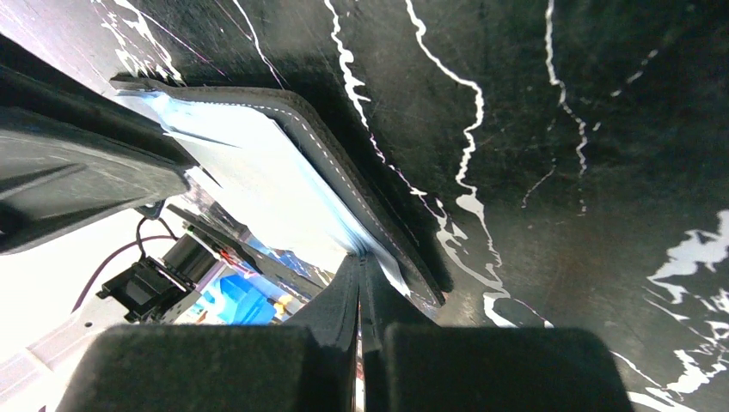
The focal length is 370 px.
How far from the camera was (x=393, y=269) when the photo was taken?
0.437 feet

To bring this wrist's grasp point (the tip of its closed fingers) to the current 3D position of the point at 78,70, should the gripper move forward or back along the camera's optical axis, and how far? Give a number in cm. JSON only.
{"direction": "forward", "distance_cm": 6.3}

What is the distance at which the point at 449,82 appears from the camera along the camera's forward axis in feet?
0.205

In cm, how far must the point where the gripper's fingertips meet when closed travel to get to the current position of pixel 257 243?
23.6

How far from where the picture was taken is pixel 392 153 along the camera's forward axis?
8.9 cm

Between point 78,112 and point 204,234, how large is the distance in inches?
15.51

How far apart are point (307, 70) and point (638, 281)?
0.268 feet

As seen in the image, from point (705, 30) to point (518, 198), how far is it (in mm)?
41

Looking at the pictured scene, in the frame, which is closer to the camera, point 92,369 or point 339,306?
point 92,369

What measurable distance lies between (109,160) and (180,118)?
36 millimetres

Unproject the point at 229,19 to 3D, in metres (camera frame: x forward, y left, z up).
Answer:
(0.085, 0.031, 0.044)

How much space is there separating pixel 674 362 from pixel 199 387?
0.108 metres

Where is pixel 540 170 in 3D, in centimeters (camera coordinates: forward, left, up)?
(6.6, -3.1, 0.7)

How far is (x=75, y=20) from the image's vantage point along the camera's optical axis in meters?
0.147

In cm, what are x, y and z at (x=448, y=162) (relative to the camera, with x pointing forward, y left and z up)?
(7.9, -1.8, 1.0)

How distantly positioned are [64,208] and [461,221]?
0.158 m

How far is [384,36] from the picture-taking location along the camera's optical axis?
0.205 ft

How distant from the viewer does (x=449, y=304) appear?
15.2cm

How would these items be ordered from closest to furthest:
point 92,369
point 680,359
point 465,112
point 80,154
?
point 92,369, point 465,112, point 680,359, point 80,154

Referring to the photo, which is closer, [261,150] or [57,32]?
[261,150]

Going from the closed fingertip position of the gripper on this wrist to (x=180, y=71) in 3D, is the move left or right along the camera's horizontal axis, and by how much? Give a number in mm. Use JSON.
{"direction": "left", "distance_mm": 61}

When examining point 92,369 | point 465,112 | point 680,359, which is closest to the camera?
point 92,369

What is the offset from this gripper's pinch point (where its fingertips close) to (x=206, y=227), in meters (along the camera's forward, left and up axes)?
(0.355, 0.213, -0.005)

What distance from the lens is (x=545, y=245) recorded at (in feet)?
0.270

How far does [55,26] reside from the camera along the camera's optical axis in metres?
0.169

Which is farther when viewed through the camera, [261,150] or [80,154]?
[80,154]

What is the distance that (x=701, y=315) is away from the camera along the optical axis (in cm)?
7.1
